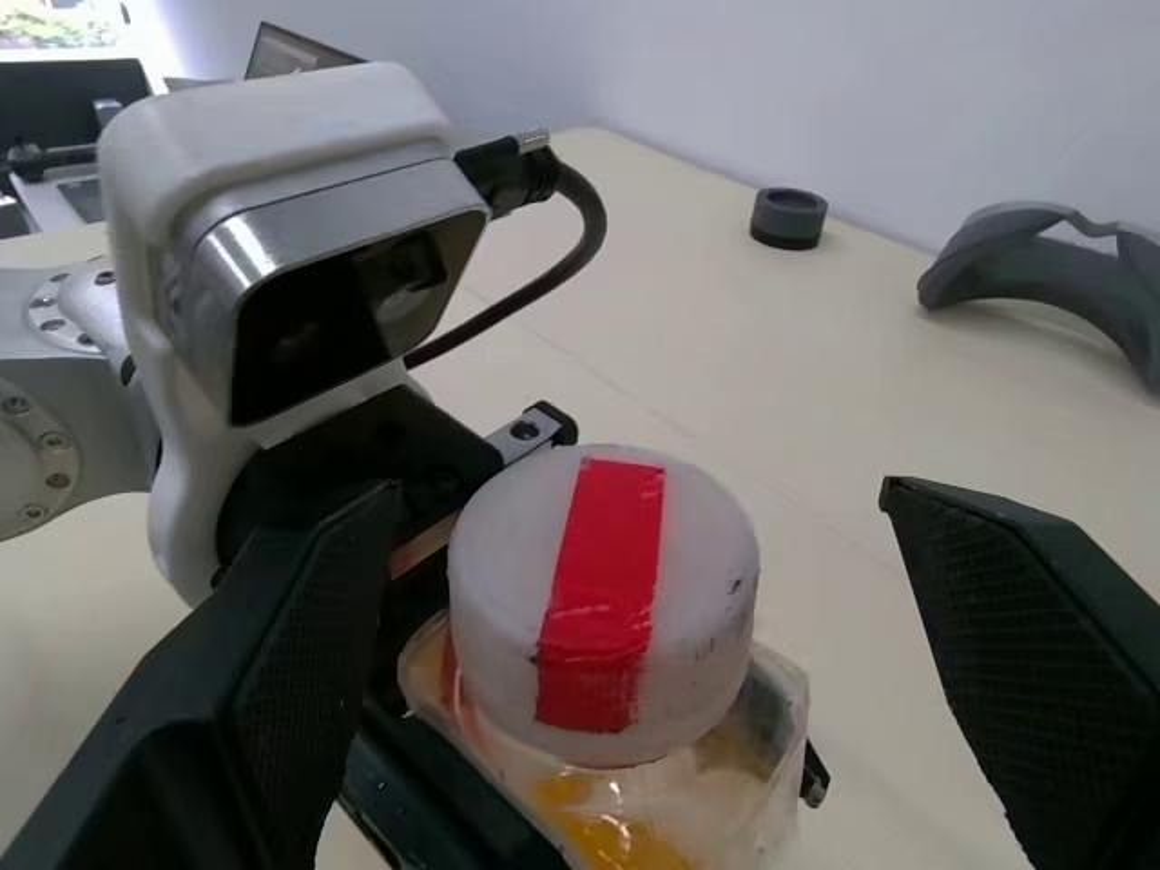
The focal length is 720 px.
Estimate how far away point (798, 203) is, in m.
0.631
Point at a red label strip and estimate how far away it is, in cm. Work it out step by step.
Position in the image: (599, 620)
Edge pixels: (552, 586), (650, 605)
Size in pixels = sqrt((650 - 552)**2 + (605 - 586)**2) = 100 px
Real size ~ 1.3 cm
Depth = focal length * real size / size in pixels = 720 * 1.3 / 100 = 9.4 cm
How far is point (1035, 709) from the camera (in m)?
0.070
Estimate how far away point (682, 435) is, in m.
0.411
